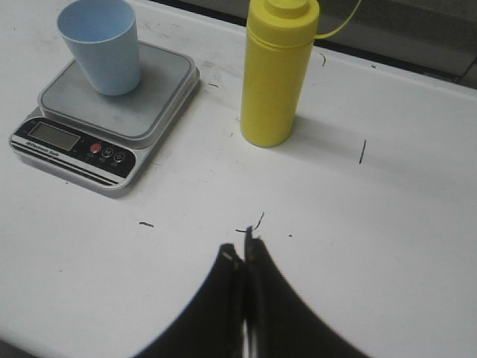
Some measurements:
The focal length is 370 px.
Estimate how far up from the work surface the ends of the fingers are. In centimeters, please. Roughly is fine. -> 24 cm
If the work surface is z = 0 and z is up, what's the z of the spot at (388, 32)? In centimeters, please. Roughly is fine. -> 5 cm
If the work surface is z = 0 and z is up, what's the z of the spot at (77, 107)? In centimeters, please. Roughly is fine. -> 4 cm
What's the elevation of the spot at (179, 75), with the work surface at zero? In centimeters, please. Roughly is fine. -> 4 cm
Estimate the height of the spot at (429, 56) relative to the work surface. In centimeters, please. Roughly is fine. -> 3 cm
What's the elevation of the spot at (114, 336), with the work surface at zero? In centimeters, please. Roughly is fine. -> 0 cm
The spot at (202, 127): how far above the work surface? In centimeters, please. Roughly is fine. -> 0 cm
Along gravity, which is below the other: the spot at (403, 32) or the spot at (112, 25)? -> The spot at (403, 32)
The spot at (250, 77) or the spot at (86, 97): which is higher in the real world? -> The spot at (250, 77)
